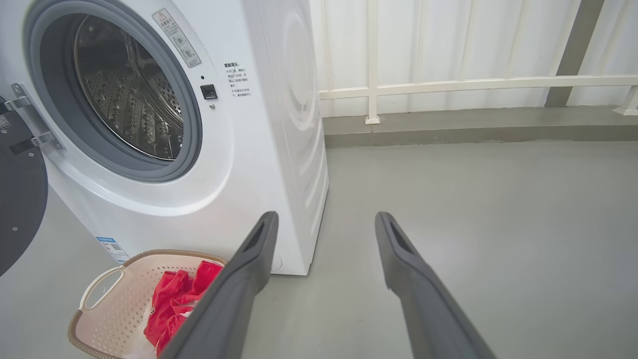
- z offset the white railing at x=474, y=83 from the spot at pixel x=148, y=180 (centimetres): 59
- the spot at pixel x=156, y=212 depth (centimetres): 56
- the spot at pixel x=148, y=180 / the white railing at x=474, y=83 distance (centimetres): 135
